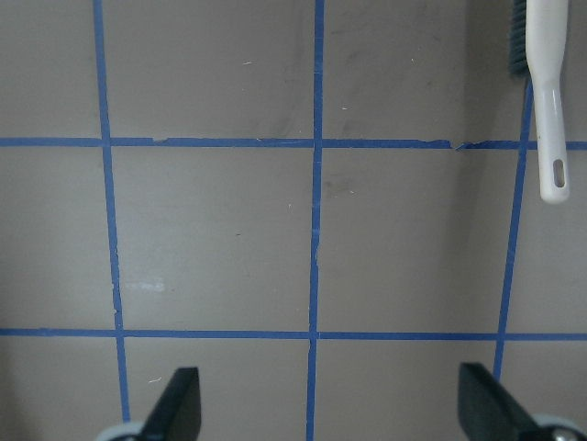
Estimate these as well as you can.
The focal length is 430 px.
The straight-line distance between the gripper tips and the white brush handle is 16.9 in.
